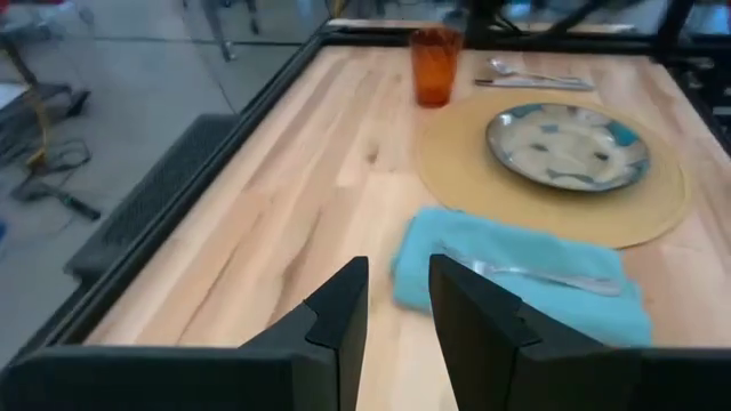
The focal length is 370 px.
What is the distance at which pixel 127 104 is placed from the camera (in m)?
2.405

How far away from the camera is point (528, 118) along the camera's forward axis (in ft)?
1.940

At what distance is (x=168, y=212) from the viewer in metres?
0.490

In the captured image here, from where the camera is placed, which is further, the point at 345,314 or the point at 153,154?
the point at 153,154

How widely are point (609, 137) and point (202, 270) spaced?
589 mm

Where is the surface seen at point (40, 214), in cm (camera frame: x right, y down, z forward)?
(-153.5, 2.0, 171.1)

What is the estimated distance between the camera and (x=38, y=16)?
3.204 metres

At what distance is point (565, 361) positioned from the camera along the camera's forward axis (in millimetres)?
47

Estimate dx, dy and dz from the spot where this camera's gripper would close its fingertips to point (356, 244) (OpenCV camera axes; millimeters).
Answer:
(-24, 23, 340)

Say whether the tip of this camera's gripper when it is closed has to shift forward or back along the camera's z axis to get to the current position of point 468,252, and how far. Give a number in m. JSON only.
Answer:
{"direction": "forward", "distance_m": 0.303}

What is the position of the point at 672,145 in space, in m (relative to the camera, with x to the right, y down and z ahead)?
(0.453, -0.096, 0.546)

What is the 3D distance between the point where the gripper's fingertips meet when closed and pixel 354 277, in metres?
0.026

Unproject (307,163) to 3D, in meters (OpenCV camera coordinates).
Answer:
(-0.093, -0.070, 0.565)

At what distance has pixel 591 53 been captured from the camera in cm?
77.4

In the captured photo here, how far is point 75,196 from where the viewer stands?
1781 millimetres

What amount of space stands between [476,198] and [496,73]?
0.375m

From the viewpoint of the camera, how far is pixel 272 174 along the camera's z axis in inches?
21.74

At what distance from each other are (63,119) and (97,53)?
104.9 centimetres

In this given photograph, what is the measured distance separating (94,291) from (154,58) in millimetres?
3128

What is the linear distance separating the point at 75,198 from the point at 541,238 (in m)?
2.109

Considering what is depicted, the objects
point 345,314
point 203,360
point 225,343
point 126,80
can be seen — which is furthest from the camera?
point 126,80

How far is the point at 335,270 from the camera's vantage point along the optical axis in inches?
16.77

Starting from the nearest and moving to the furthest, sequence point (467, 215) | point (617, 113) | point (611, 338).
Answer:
point (611, 338), point (467, 215), point (617, 113)

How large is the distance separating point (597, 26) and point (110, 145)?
7.690ft

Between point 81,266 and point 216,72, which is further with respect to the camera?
point 216,72

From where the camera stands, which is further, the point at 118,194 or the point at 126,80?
the point at 126,80

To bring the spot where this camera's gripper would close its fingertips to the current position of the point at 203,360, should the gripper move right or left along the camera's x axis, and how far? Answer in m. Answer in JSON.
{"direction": "left", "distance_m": 0.025}
